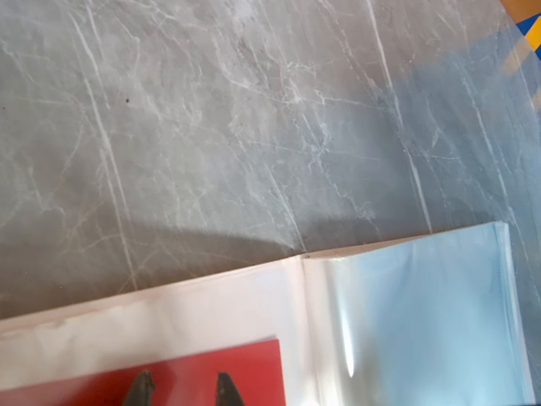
- Quick sanity check: the spot at pixel column 243, row 155 more than 8.7 centimeters out from the camera? True or false?
- true
- How far away from the viewer does the spot at pixel column 467, row 14 sit?
- The depth is 34.9 centimeters.
- I'm trying to figure out if the spot at pixel column 138, row 256 or the spot at pixel column 298, row 95 is closer to the camera. Which?
- The spot at pixel column 138, row 256, it seems.
- What depth would a depth sensor at the camera report for the spot at pixel column 335, row 84?
- I'd say 21.5 centimeters.
- Can you estimate how far the spot at pixel column 243, row 155 is from the spot at pixel column 398, row 213?
- Roughly 12.6 centimeters in a straight line.
- depth from camera for the spot at pixel column 144, row 5
- I'd estimate 13.5 centimeters.
- Where along the depth axis is the spot at pixel column 398, row 213, counting from the camera?
- Roughly 24.0 centimeters from the viewpoint.
